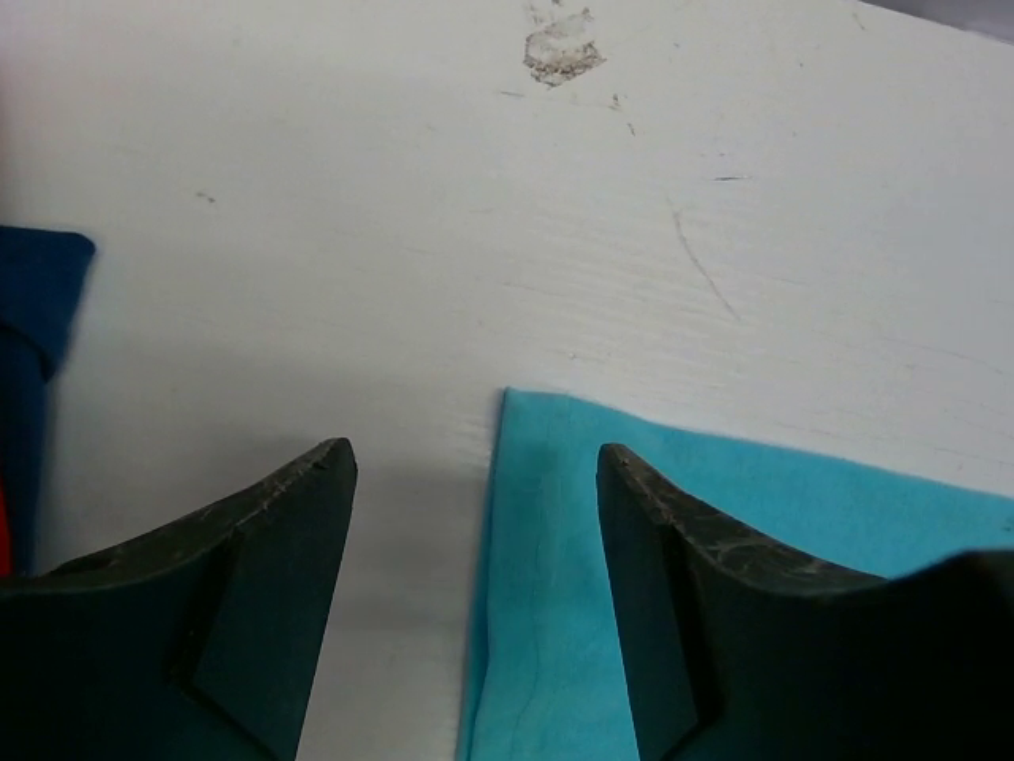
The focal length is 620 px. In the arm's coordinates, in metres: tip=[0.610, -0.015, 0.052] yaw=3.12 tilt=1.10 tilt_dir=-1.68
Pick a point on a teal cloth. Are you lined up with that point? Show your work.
Teal cloth: at (544, 685)
Where the gripper would land if lowered straight down: (459, 466)
Error right in the image: about 0.024 m
Error up in the image: about -0.060 m
Image right, in the arm's axes = (cos(yaw), sin(yaw)) = (cos(3.12), sin(3.12)) = (-1.000, 0.022)
Image up, in the arm's axes = (-sin(yaw), cos(yaw)) = (-0.022, -1.000)
Move = error right * image right + error up * image up = 0.024 * (-1.000, 0.022) + (-0.060) * (-0.022, -1.000) = (-0.023, 0.061) m
Goal = tip + move = (0.610, -0.015) + (-0.023, 0.061) = (0.587, 0.046) m
Distance to move = sqrt((-0.023)^2 + 0.061^2) = 0.065 m
Lined up (within 0.02 m)? 0.065 >= 0.02, so no
